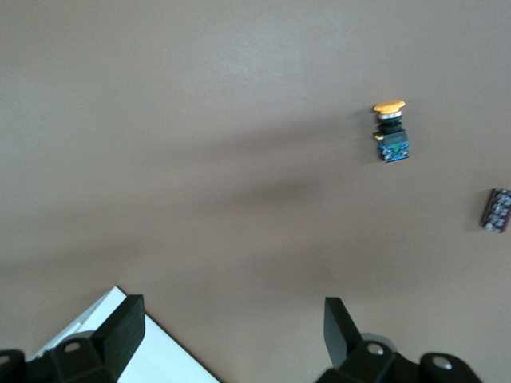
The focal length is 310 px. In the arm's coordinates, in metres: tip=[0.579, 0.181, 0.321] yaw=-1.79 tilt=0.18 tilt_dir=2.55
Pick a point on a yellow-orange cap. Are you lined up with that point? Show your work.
Yellow-orange cap: at (389, 107)
Going straight down, the gripper lands at: (261, 172)
Offset right in the image ~ 0.172 m
Offset up in the image ~ 0.097 m
Image right, in the arm's axes = (cos(yaw), sin(yaw)) = (cos(-1.79), sin(-1.79)) = (-0.217, -0.976)
Image up, in the arm's axes = (-sin(yaw), cos(yaw)) = (0.976, -0.217)
Move = offset right * image right + offset up * image up = 0.172 * (-0.217, -0.976) + 0.097 * (0.976, -0.217) = (0.057, -0.189) m
New position = tip + move = (0.579, 0.181) + (0.057, -0.189) = (0.636, -0.008) m
Length of the move = sqrt(0.057**2 + (-0.189)**2) = 0.197 m
Lined up (within 0.02 m)? 0.197 >= 0.02, so no
